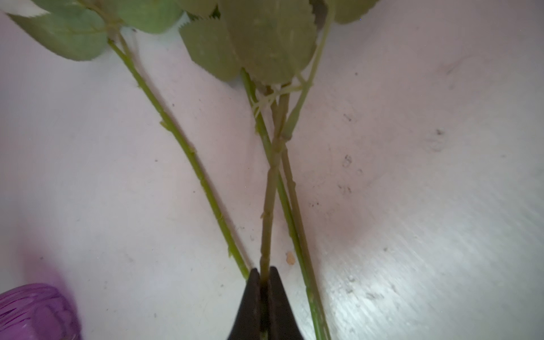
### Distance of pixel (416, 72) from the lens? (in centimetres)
About 9.0cm.

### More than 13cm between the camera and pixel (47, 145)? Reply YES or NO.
YES.

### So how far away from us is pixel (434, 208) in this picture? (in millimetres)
About 91mm.

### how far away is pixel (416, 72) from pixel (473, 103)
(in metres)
About 0.026m.

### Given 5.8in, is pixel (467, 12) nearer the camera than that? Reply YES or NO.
YES.

